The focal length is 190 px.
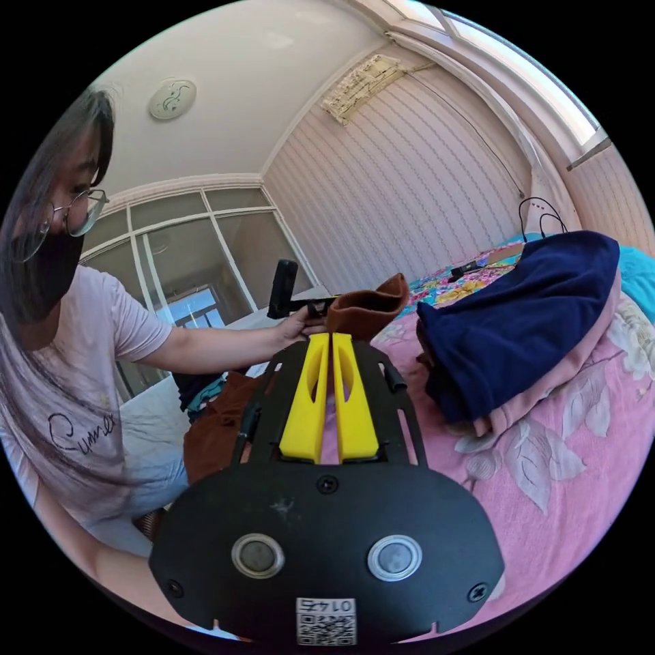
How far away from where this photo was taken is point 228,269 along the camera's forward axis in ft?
5.581

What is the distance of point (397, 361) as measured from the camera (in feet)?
1.282

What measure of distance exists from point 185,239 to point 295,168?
1.438 metres

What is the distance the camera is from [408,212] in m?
1.306

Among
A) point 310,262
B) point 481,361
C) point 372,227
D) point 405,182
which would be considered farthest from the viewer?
point 310,262

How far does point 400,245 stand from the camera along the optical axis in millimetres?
1491

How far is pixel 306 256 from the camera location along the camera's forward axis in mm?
2204

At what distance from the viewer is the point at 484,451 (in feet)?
0.375

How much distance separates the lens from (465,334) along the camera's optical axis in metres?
0.189

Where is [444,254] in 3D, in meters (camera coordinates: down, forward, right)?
(-0.652, 1.290, 0.928)

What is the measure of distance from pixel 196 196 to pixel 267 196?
0.940 m

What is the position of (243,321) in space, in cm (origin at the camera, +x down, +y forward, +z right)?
(-12.2, 157.8, -75.2)

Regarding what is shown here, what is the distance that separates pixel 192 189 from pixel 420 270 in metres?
2.564

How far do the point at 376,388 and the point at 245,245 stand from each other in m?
2.272

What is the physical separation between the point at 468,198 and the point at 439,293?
3.377 ft

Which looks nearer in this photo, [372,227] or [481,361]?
[481,361]

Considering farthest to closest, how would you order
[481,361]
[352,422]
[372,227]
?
1. [372,227]
2. [481,361]
3. [352,422]

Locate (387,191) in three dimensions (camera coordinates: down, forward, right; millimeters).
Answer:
(-1223, 1310, 502)

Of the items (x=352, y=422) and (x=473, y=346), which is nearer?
(x=352, y=422)

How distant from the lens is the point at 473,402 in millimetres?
113

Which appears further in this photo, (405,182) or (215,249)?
(215,249)

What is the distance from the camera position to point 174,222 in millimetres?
1339

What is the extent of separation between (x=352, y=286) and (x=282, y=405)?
2029 mm
